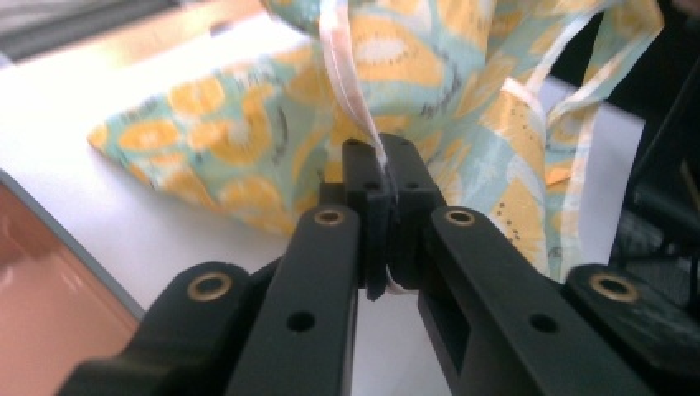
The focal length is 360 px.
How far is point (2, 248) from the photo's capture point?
227 millimetres

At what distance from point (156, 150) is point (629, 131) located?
57.9 cm

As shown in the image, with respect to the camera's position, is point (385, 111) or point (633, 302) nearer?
point (633, 302)

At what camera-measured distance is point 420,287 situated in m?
0.094

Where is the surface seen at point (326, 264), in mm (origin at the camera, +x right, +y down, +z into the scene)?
(-5, 12, 67)

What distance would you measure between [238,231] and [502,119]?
20.6 cm

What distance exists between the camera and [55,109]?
1.083ft

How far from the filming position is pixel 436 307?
0.084 m

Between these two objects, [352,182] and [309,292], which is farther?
[352,182]

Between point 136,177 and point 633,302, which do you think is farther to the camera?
point 136,177

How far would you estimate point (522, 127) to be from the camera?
6.59 inches

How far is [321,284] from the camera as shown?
6.2 centimetres

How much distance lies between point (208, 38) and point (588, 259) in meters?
0.486

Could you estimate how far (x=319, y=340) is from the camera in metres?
0.051

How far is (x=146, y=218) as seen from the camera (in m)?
0.274

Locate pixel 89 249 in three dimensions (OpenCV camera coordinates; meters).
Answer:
(-0.185, 0.037, 0.252)

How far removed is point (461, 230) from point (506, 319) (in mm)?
26
